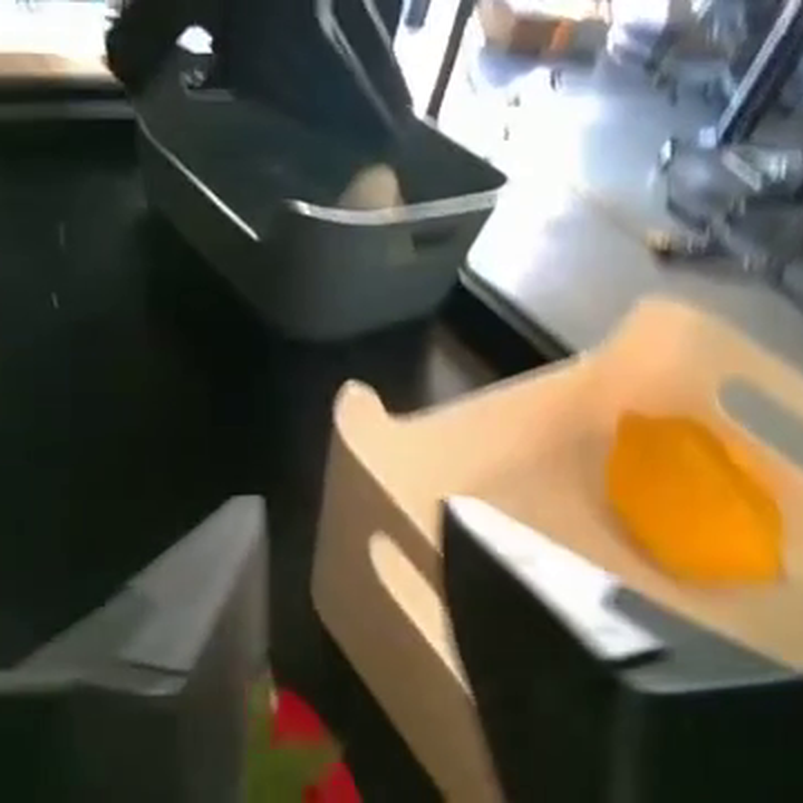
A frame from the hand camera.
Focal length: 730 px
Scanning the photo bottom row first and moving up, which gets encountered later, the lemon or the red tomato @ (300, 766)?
the lemon
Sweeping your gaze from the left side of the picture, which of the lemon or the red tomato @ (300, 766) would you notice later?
the lemon
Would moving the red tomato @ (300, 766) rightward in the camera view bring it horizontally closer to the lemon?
yes
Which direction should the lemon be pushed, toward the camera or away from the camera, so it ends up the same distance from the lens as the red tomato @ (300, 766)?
toward the camera
